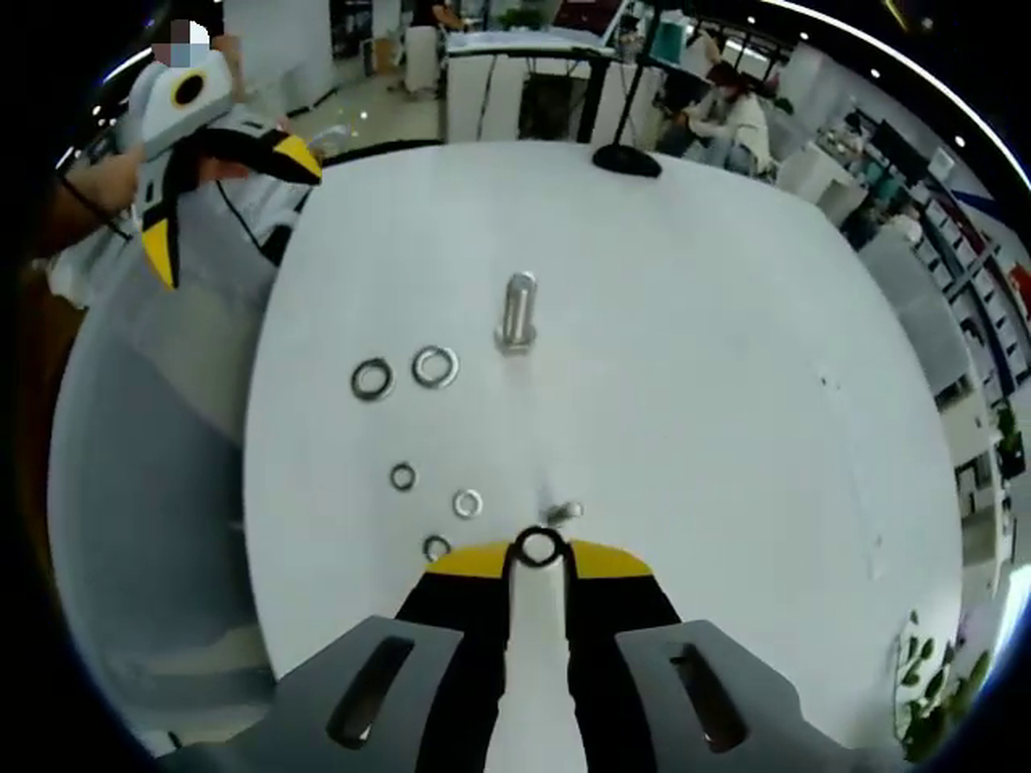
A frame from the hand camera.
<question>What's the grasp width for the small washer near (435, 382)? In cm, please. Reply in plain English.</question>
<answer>The small washer near (435, 382): about 3.6 cm.</answer>
